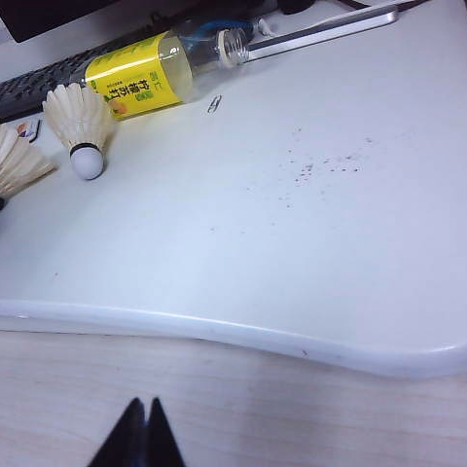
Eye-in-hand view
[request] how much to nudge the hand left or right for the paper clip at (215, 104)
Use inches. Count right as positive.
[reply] 1.0
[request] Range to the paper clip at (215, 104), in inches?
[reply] 15.4
